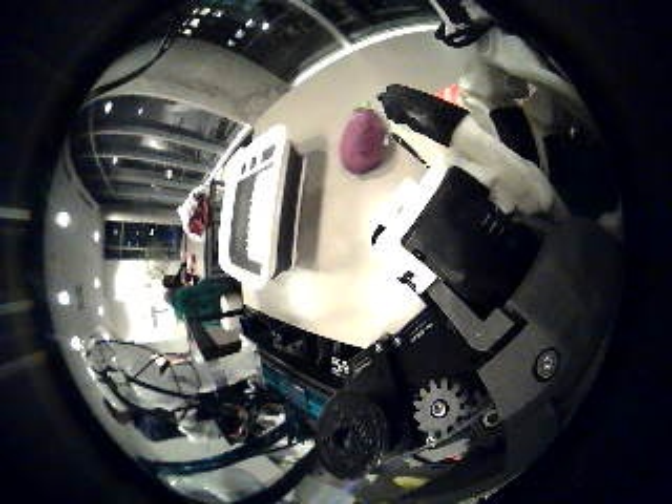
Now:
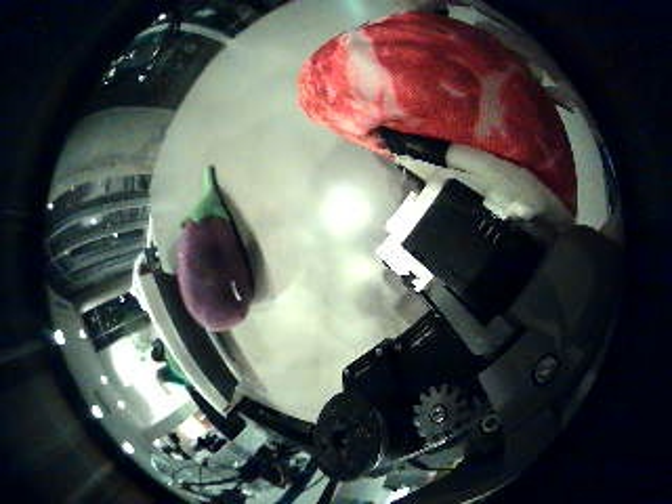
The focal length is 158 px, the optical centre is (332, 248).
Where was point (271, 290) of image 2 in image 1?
[394, 162]
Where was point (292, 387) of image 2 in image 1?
[360, 263]
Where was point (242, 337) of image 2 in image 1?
[335, 210]
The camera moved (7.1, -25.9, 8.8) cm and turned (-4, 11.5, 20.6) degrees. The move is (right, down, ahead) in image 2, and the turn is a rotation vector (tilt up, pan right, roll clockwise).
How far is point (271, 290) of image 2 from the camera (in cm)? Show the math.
Match in image 1: (394, 162)
Lens distortion: too large to triangulate
Estimated depth ~ 18.3 cm
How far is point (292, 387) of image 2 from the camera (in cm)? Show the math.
Match in image 1: (360, 263)
Lens distortion: too large to triangulate
Estimated depth ~ 22.7 cm
